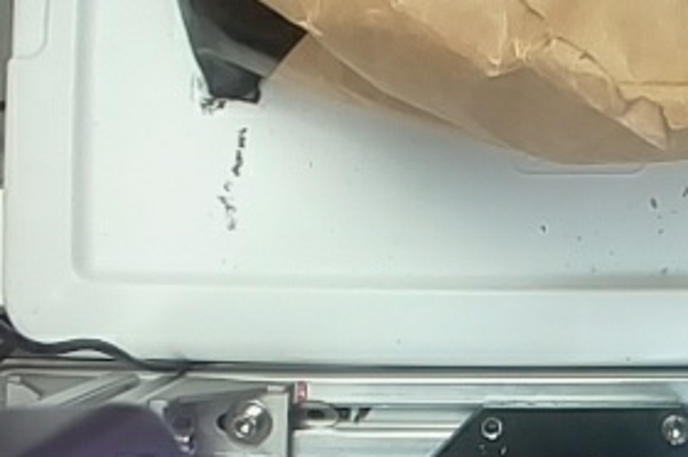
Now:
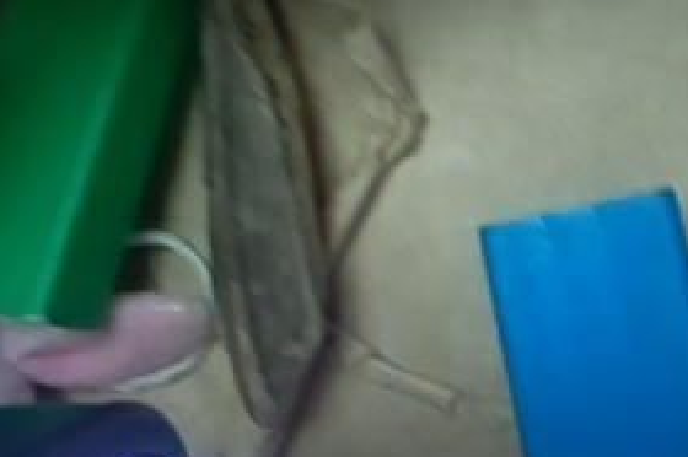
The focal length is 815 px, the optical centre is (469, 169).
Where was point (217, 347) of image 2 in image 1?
out of view
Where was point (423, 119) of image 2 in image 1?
out of view
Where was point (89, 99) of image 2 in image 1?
out of view
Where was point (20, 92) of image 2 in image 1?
out of view
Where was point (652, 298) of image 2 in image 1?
out of view
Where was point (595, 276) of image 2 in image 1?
out of view
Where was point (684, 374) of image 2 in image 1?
out of view
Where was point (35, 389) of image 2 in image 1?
out of view
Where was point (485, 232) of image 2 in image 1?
out of view
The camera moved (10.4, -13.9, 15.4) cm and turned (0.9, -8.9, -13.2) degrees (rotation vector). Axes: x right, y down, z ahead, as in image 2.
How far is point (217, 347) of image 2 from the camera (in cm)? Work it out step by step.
In image 1: out of view, so can't triangulate
Depth by eye ≈ 13.6 cm
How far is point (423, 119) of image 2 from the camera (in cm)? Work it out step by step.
In image 1: out of view, so can't triangulate
Depth by eye ≈ 13.6 cm
